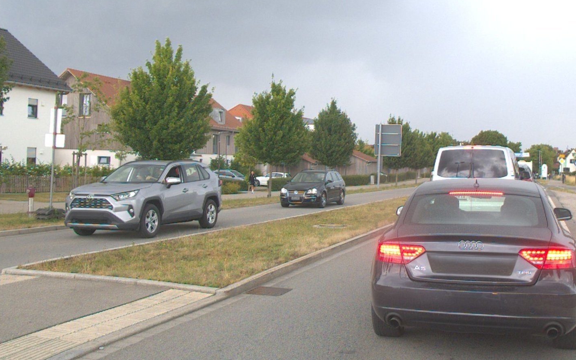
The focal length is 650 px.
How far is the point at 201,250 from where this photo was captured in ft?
37.4

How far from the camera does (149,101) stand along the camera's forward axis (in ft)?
93.4

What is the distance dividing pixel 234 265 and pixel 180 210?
229 inches

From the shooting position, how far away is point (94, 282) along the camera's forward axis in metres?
8.56

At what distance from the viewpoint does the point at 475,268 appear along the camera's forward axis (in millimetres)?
4905

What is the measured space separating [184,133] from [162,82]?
7.73ft

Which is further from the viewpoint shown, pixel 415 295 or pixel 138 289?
pixel 138 289

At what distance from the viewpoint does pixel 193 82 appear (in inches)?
1112

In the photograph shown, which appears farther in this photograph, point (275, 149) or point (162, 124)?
point (275, 149)

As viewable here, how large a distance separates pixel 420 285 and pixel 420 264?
0.16m

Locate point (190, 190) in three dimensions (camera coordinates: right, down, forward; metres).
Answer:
(-2.32, 0.23, 15.71)

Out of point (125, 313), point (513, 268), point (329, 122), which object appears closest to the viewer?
point (513, 268)

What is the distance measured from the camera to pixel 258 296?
26.8 ft

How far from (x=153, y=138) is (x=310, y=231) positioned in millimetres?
14416

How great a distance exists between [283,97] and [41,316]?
111ft

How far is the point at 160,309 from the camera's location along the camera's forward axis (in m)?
7.16

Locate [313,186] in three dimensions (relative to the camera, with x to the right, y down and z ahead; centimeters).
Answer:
(101, 24, 2562)

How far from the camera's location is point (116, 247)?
12.6 metres

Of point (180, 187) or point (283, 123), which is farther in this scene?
point (283, 123)

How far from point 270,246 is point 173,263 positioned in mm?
2540

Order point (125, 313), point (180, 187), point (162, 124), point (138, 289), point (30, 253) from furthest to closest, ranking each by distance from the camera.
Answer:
point (162, 124)
point (180, 187)
point (30, 253)
point (138, 289)
point (125, 313)

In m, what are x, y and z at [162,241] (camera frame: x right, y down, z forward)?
(-2.36, 1.11, 12.49)

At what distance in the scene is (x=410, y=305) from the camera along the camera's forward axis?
501 centimetres
